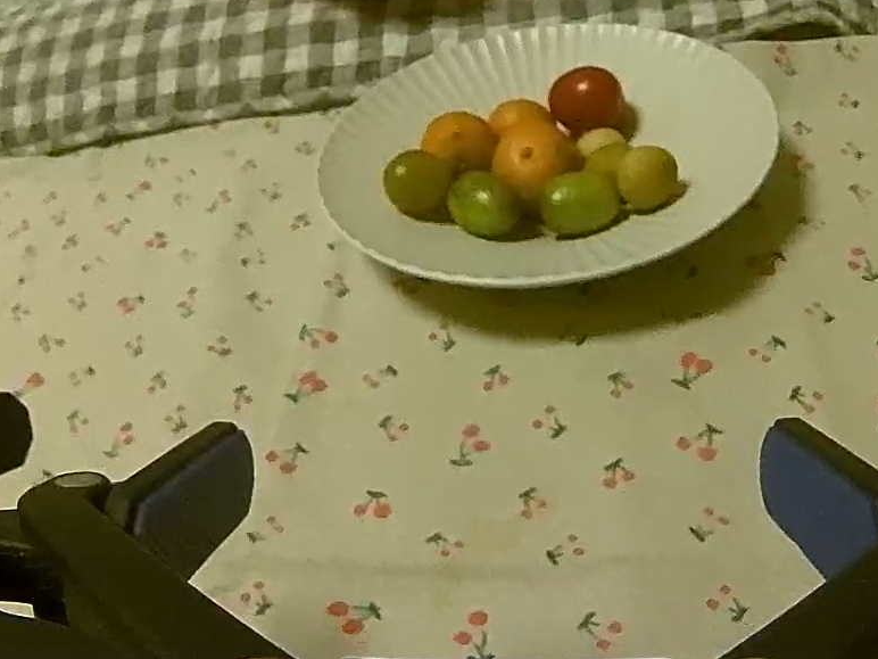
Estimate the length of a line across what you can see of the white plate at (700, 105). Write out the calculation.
Actual span ≈ 20.7 cm
Opposite edges: (319, 181), (778, 130)
Span in the image = √((778 - 319)² + (181 - 130)²) = 462 px
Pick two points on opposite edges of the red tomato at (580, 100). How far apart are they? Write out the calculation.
Actual span ≈ 3.6 cm
Opposite edges: (549, 108), (621, 91)
Span in the image = √((621 - 549)² + (108 - 91)²) = 74 px
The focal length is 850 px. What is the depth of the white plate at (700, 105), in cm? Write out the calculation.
Distance from the camera = focal length × actual span / span in the image = 850 × 20.7 / 462 = 38.1 cm
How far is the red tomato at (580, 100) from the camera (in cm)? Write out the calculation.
Distance from the camera = focal length × actual span / span in the image = 850 × 3.6 / 74 = 41.4 cm
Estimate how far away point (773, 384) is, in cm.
29.8
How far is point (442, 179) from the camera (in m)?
0.374
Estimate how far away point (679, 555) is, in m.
0.251
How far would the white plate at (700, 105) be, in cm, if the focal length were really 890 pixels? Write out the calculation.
Distance from the camera = focal length × actual span / span in the image = 890 × 20.7 / 462 = 39.9 cm
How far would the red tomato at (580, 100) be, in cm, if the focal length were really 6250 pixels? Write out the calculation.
Distance from the camera = focal length × actual span / span in the image = 6250 × 3.6 / 74 = 304.1 cm
